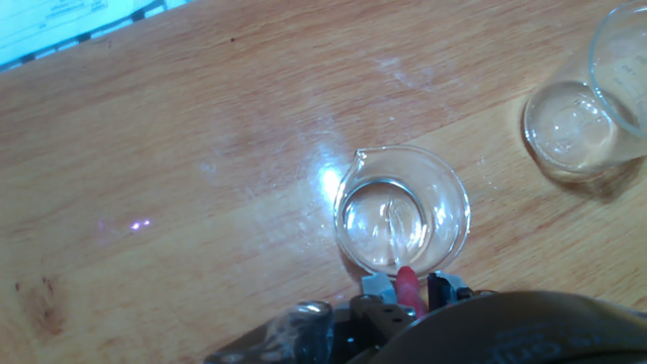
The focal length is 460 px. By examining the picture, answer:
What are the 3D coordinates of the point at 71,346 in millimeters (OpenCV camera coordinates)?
(-177, 110, 314)

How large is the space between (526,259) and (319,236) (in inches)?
5.67

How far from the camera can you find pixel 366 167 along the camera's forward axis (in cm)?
32.7

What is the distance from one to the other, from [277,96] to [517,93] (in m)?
0.177

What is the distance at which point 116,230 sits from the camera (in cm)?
32.7

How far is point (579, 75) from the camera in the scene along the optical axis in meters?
0.332

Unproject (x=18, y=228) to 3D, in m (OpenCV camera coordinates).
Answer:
(-0.223, 0.031, 0.328)

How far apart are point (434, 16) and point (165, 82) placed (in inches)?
8.25

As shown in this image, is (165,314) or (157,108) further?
(157,108)

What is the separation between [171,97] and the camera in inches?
13.50

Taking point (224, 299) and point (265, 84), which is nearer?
point (224, 299)

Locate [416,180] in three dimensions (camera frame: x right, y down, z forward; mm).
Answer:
(61, -3, 327)

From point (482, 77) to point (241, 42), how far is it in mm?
183

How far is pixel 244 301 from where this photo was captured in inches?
12.50

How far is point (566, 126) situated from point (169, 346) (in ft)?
1.048

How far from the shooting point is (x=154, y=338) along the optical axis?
1.032 ft

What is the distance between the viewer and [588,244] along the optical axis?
0.319m

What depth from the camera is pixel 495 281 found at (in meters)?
0.316

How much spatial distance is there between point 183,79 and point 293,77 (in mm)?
83

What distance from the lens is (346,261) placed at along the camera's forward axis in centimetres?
32.1

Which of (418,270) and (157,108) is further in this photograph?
(157,108)
